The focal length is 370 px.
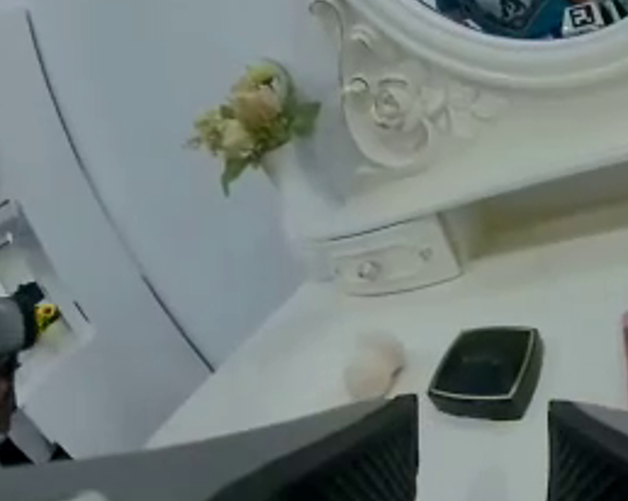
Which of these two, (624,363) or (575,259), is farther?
(575,259)

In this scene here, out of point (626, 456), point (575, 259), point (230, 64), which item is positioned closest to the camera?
point (626, 456)

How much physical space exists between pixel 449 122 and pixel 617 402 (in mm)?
361

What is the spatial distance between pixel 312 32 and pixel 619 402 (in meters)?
0.55

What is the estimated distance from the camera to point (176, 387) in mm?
1473

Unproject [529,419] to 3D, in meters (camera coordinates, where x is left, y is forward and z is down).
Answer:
(-0.116, 0.179, 0.103)

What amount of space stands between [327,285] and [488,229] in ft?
0.82

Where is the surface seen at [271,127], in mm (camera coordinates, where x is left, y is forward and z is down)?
(62, 506, -161)

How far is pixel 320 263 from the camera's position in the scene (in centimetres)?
56.2

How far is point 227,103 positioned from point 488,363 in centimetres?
48.4

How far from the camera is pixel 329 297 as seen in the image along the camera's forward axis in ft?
1.68

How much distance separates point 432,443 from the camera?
0.21 meters

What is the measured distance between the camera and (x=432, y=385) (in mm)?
230

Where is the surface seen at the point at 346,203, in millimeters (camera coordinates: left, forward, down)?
(-46, 548, -69)

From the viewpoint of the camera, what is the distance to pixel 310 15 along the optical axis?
47.8 cm

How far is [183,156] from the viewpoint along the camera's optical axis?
878mm

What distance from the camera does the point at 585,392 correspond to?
166 millimetres

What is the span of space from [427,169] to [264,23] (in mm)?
342

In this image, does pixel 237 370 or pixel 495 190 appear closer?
pixel 495 190

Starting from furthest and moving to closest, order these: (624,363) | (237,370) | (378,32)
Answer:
(237,370)
(378,32)
(624,363)

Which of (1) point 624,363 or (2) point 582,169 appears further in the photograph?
(2) point 582,169

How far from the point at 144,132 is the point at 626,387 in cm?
105.1

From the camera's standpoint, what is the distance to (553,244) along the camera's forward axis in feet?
1.03
